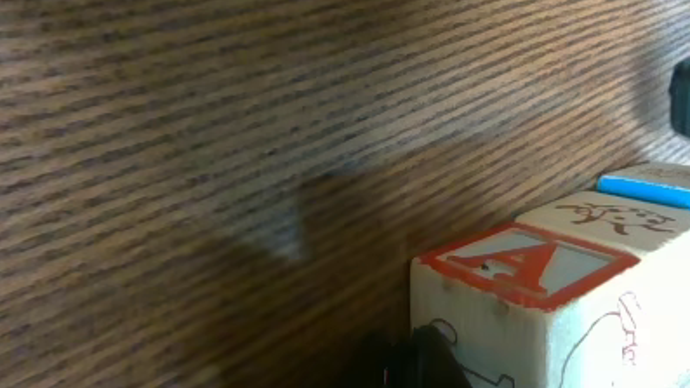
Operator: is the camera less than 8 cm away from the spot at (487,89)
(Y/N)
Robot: N
